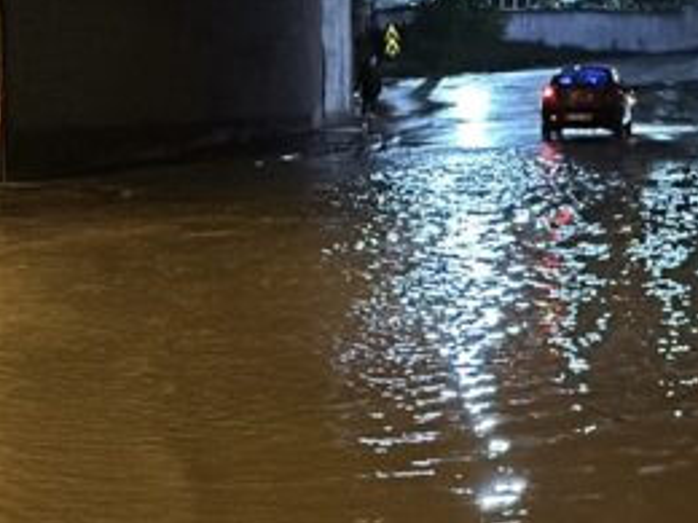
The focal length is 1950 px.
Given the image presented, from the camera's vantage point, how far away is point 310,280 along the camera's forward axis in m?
14.0

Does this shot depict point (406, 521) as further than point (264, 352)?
No

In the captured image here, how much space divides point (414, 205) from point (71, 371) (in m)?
10.5

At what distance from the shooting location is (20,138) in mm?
23345

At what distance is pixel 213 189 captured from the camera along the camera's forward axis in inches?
911

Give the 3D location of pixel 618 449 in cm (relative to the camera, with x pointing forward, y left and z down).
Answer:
(835, -113, 79)

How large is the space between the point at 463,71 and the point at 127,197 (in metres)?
42.2

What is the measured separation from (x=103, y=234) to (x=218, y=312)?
17.2 ft

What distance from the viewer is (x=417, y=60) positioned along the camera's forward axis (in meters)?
63.9

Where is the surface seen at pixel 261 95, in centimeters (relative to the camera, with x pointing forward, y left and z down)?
(3412, 153, -292)

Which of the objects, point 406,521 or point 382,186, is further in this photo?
point 382,186

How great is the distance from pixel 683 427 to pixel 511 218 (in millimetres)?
10050

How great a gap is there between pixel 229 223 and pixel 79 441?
9.96 m

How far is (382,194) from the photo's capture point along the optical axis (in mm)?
22058

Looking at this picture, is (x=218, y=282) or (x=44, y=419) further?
(x=218, y=282)

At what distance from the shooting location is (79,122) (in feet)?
82.3

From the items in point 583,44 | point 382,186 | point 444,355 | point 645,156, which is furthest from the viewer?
point 583,44

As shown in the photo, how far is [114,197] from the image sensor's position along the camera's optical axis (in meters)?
21.8

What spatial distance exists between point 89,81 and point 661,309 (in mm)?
14317

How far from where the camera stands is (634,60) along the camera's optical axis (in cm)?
6670

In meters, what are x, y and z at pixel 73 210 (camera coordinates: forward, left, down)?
(19.96, 2.84, -0.52)

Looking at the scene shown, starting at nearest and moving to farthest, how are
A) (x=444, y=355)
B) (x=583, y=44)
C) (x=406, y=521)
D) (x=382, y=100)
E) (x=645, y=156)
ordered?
(x=406, y=521) < (x=444, y=355) < (x=645, y=156) < (x=382, y=100) < (x=583, y=44)

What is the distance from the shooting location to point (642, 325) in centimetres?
1174
